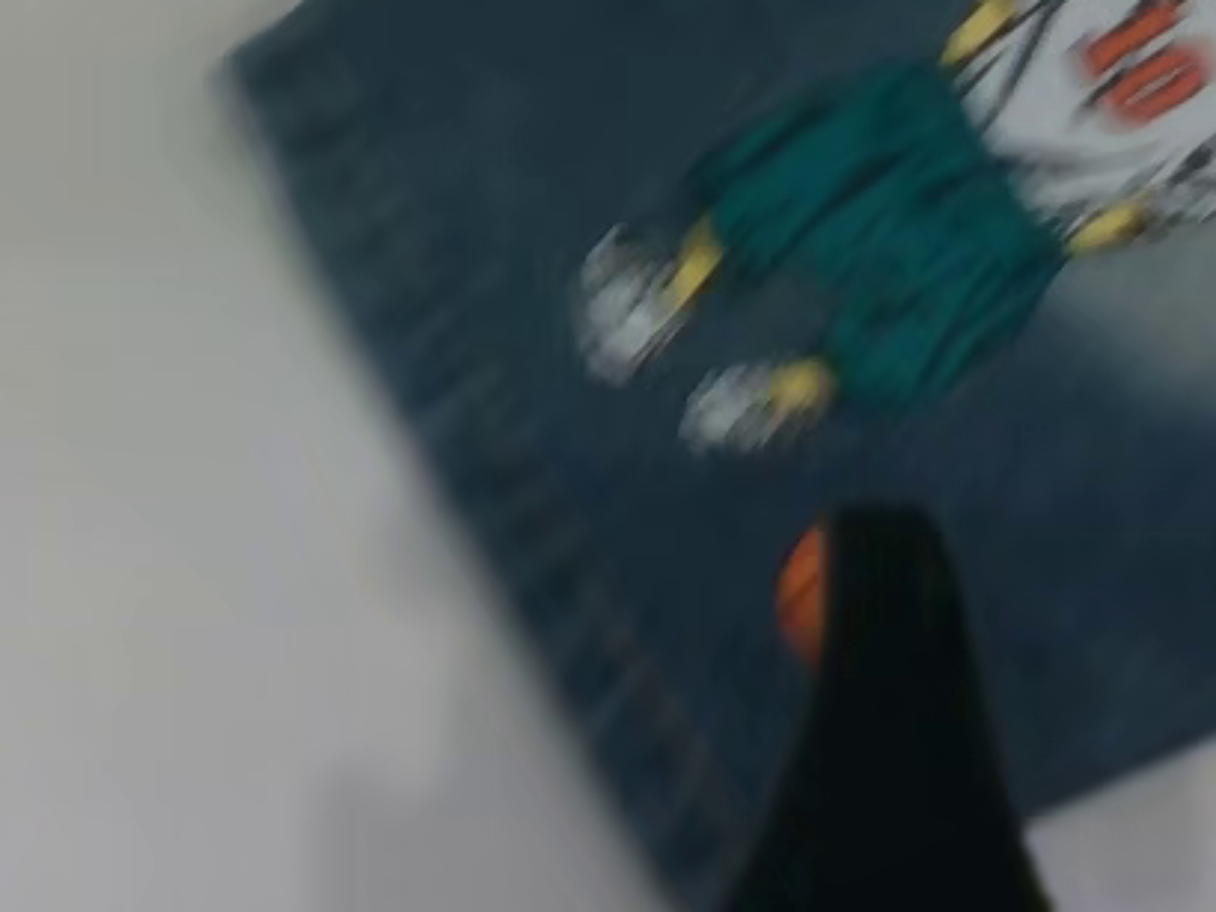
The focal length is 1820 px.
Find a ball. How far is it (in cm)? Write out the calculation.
Pixel: (801, 592)
Edges: (802, 536), (802, 658)
Span in the image = 658 - 536 = 122 px
Actual span ≈ 2.1 cm
Depth = focal length · actual span / span in the image = 1820 · 2.1 / 122 = 31.3 cm
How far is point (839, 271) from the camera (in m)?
0.332
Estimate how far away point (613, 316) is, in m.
0.336
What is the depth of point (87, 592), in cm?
34.9
